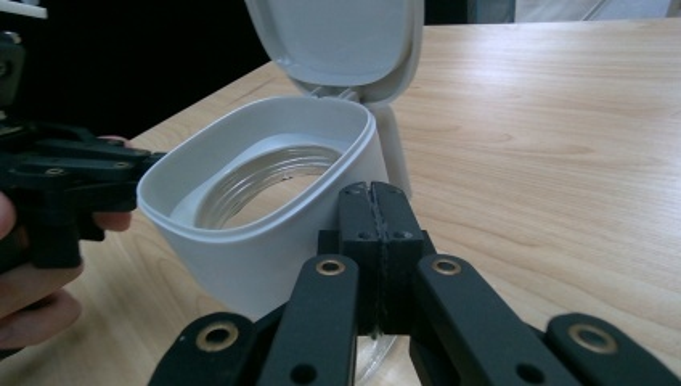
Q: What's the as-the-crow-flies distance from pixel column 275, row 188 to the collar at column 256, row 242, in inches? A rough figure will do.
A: 8 inches
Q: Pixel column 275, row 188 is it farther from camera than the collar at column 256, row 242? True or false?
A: true
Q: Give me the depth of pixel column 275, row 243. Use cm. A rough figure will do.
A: 9 centimeters
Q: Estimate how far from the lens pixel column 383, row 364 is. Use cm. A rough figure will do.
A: 15 centimeters
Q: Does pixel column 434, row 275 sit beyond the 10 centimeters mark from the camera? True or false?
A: false
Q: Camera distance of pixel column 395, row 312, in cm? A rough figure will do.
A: 8 centimeters
